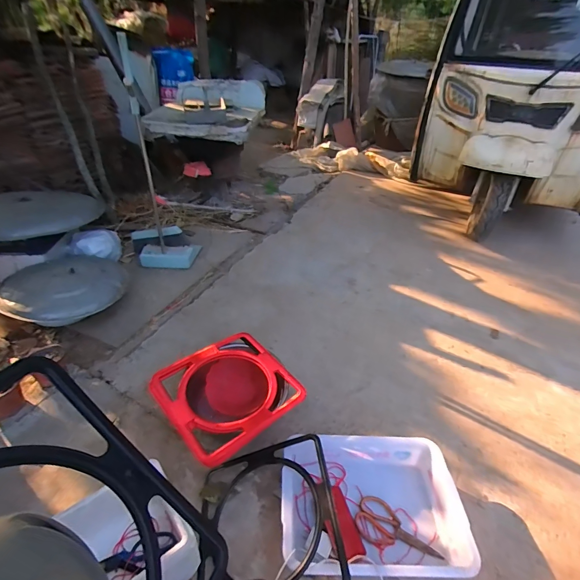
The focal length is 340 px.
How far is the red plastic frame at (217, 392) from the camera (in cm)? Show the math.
Edges: (175, 429), (271, 353)
Actual size ≈ 35.5 cm
Size in pixels = √((271 − 175)² + (429 − 353)²) = 122 px
Distance from the camera = focal length × actual size / size in pixels = 340 × 35.5 / 122 = 98.9 cm
